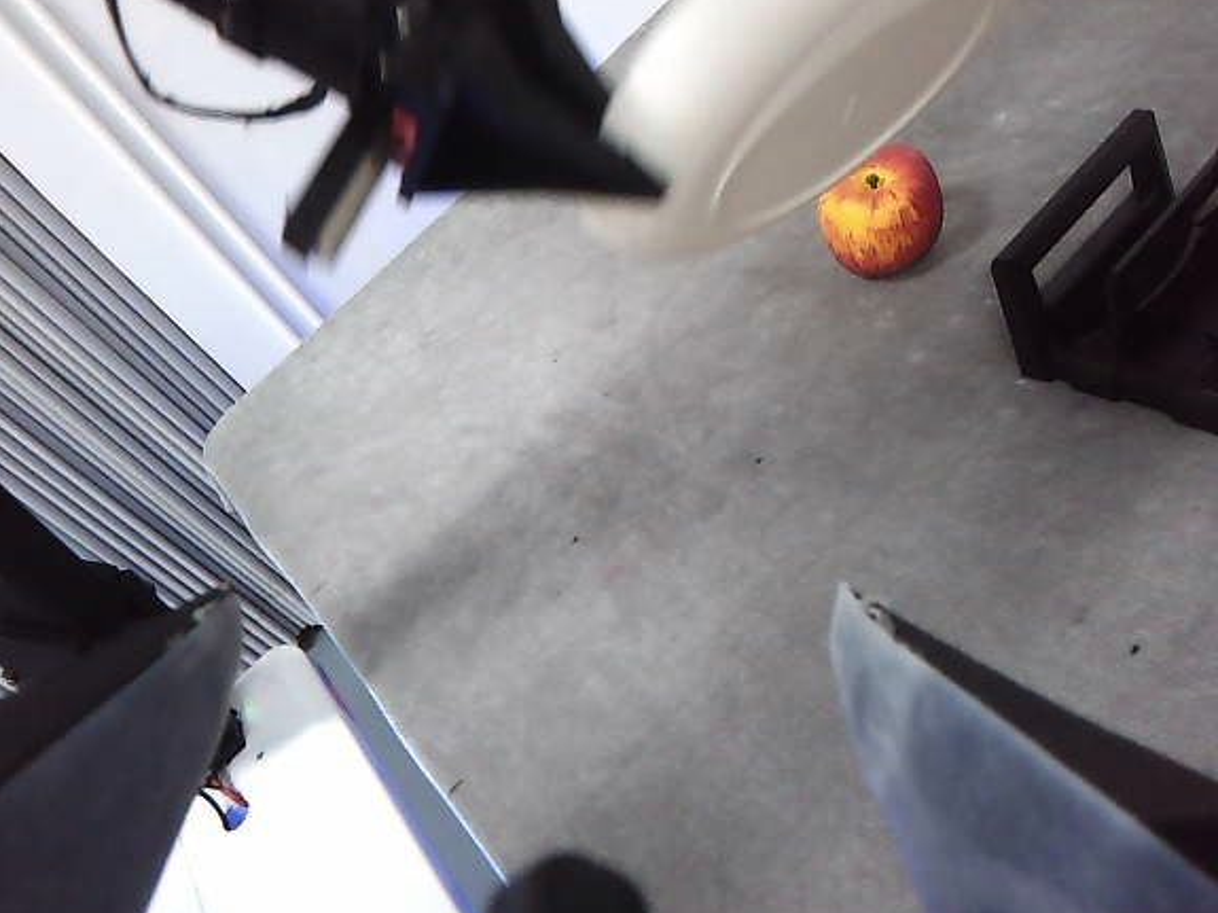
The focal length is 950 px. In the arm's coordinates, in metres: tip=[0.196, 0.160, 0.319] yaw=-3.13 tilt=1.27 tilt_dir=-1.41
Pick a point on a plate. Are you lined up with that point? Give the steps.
Plate: pixel (816, 49)
Spot straight below the gripper: below the image
Error right in the image ~ 0.074 m
Error up in the image ~ 0.217 m
Image right, in the arm's axes = (cos(yaw), sin(yaw)) = (cos(-3.13), sin(-3.13)) = (-1.000, -0.012)
Image up, in the arm's axes = (-sin(yaw), cos(yaw)) = (0.012, -1.000)
Move = error right * image right + error up * image up = 0.074 * (-1.000, -0.012) + 0.217 * (0.012, -1.000) = (-0.071, -0.218) m
Goal = tip + move = (0.196, 0.160) + (-0.071, -0.218) = (0.125, -0.058) m
Length of the move = sqrt((-0.071)**2 + (-0.218)**2) = 0.229 m
Lined up (within 0.02 m)? 0.229 >= 0.02, so no
